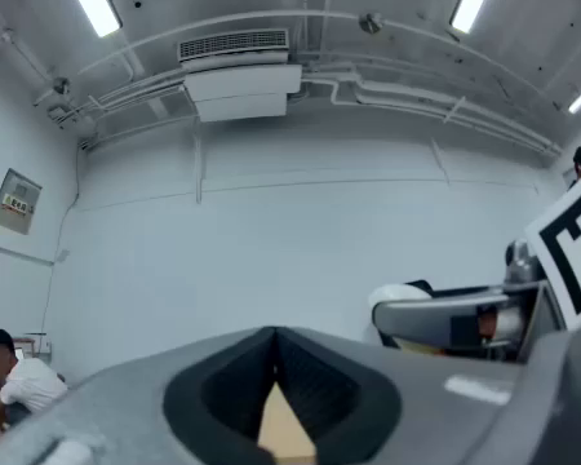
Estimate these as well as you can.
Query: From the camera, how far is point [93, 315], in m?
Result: 1.06 metres from the camera.
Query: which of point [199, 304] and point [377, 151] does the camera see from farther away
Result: Point [377, 151] is further away.
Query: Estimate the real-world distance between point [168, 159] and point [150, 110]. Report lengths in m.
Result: Approximately 0.64 metres.
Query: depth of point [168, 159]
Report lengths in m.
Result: It's 1.58 metres away.
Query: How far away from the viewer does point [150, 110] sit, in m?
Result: Looks like 1.51 metres.
